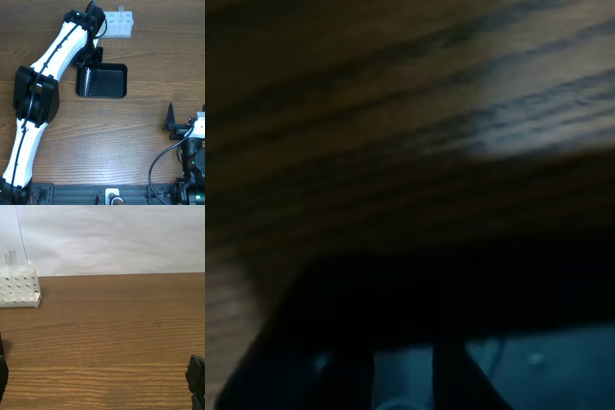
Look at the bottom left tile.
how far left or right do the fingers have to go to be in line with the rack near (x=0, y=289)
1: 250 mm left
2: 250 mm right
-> 1
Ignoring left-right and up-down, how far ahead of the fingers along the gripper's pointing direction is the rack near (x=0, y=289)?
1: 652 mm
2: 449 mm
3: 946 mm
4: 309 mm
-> 4
